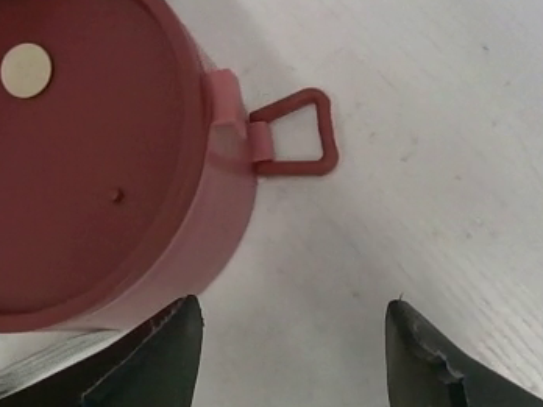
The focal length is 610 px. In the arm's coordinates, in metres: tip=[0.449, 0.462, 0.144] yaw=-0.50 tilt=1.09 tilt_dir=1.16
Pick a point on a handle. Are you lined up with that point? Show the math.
Handle: pixel (266, 166)
Going straight down, the gripper lands at: (346, 336)
Error right in the image ≈ -0.034 m
Error up in the image ≈ 0.074 m
Image right, in the arm's axes = (cos(yaw), sin(yaw)) = (cos(-0.50), sin(-0.50)) = (0.878, -0.479)
Image up, in the arm's axes = (-sin(yaw), cos(yaw)) = (0.479, 0.878)
Move = error right × image right + error up × image up = -0.034 × (0.878, -0.479) + 0.074 × (0.479, 0.878) = (0.006, 0.081) m
New position = tip + move = (0.449, 0.462) + (0.006, 0.081) = (0.455, 0.543) m
Distance to move = √(0.006² + 0.081²) = 0.081 m
Lined up (within 0.02 m)? 0.081 ≥ 0.02, so no
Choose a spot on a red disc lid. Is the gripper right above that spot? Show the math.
Red disc lid: pixel (10, 211)
Going straight down, the gripper lands at: (346, 336)
Error right in the image ≈ -0.114 m
Error up in the image ≈ 0.042 m
Image right, in the arm's axes = (cos(yaw), sin(yaw)) = (cos(-0.50), sin(-0.50)) = (0.878, -0.479)
Image up, in the arm's axes = (-sin(yaw), cos(yaw)) = (0.479, 0.878)
Move = error right × image right + error up × image up = -0.114 × (0.878, -0.479) + 0.042 × (0.479, 0.878) = (-0.080, 0.091) m
New position = tip + move = (0.449, 0.462) + (-0.080, 0.091) = (0.369, 0.553) m
Distance to move = √((-0.080)² + 0.091²) = 0.121 m
Lined up (within 0.02 m)? 0.121 ≥ 0.02, so no
